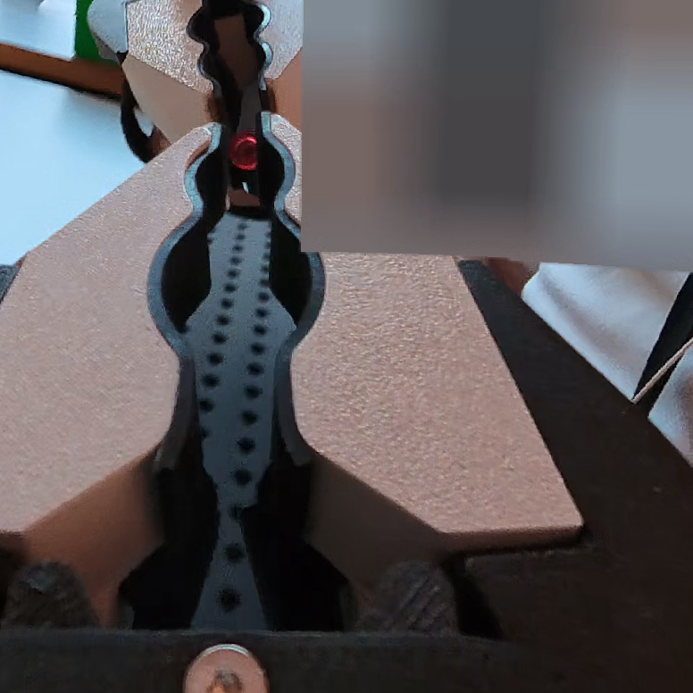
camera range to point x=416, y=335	88 millimeters.
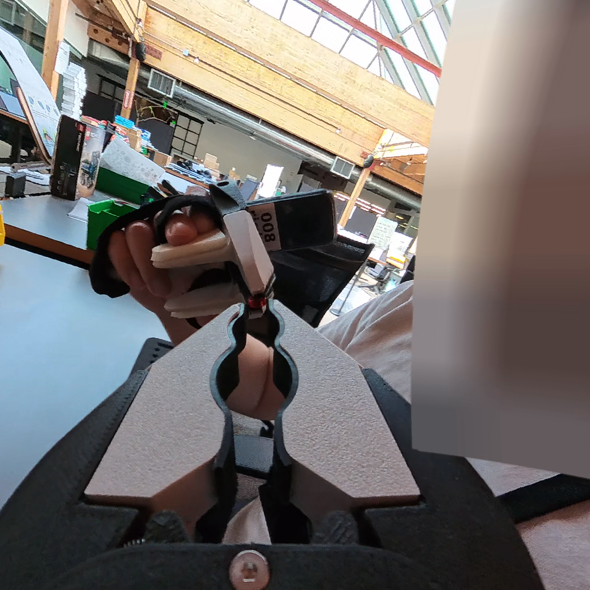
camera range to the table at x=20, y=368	389 millimeters.
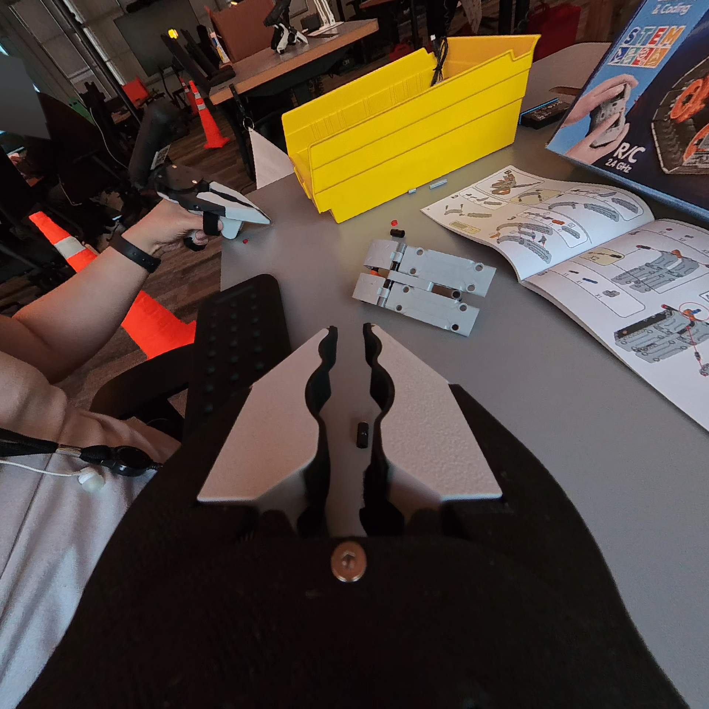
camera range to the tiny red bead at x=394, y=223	367 millimeters.
